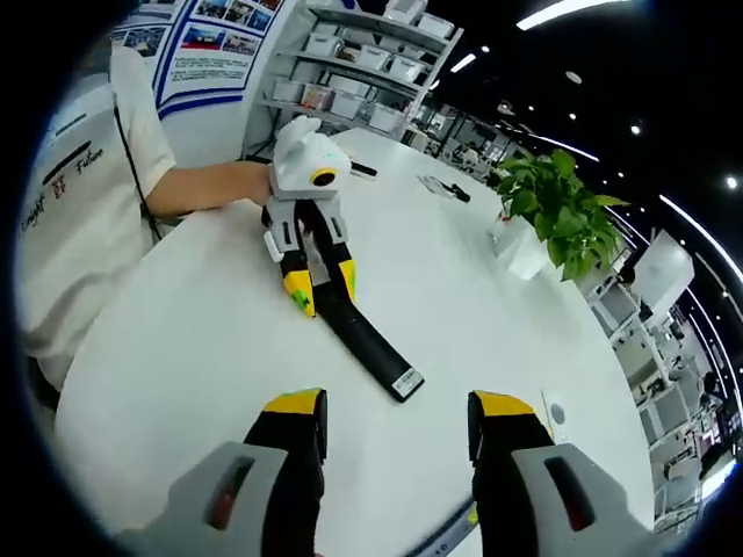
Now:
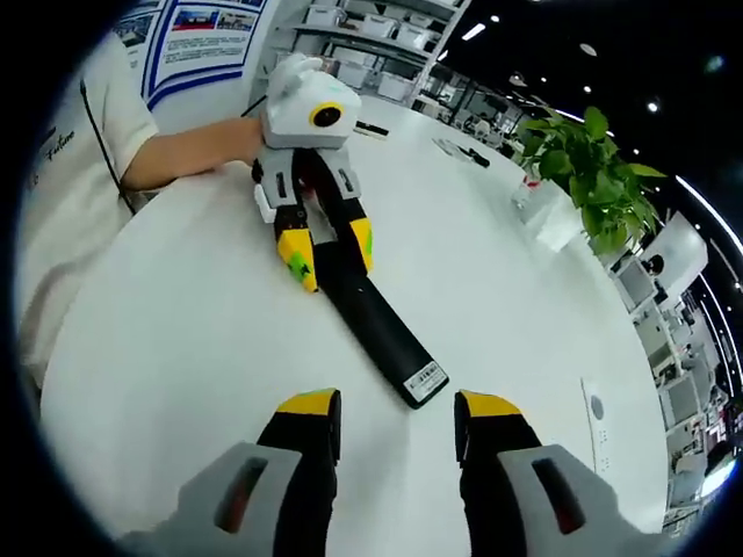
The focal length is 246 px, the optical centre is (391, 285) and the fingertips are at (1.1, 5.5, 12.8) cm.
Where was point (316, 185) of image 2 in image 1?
[312, 228]
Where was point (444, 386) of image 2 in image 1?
[421, 385]
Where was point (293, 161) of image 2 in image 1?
[294, 210]
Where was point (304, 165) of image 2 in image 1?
[303, 211]
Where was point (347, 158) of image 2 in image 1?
[338, 206]
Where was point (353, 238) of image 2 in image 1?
[341, 276]
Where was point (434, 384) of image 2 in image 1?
[413, 384]
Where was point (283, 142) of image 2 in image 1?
[288, 195]
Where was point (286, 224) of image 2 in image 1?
[291, 265]
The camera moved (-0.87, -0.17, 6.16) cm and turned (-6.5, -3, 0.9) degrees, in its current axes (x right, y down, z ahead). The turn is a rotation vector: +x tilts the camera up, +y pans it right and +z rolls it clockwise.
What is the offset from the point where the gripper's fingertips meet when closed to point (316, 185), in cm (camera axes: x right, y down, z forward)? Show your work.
In image 1: (312, 228)
Lens distortion: too large to triangulate
Depth ≈ 21.6 cm
Right of the camera ≈ -7.3 cm
Down from the camera ≈ -9.7 cm
From the fingertips = (right, down, depth) - fingertips = (-7.3, -9.7, 21.6) - (1.1, 5.5, 12.8) = (-8.4, -15.2, 8.8) cm
Between the fingers? no
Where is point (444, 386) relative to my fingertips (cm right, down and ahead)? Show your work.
In image 1: (421, 385)
Lens distortion: small
Corrected for the turn = (421, 385) rotated by (6.5, 3, -0.9) degrees = (434, 354)
Shift in y = 354 - 386 = -32 px
Pixels from centre = 354 - 285 = 69 px
Depth = (focal length × move down - pixels from centre × move ahead) / shift = (246 × (-0.17) - 69 × 6.16) / (-32) = (-41.82 - 425.04) / (-32) = -466.86 / (-32) = 14.6 cm
Right of the camera ≈ 3.4 cm
Down from the camera ≈ 6.6 cm
From the fingertips = (right, down, depth) - fingertips = (3.4, 6.6, 14.6) - (1.1, 5.5, 12.8) = (2.3, 1.1, 1.8) cm
Between the fingers? no
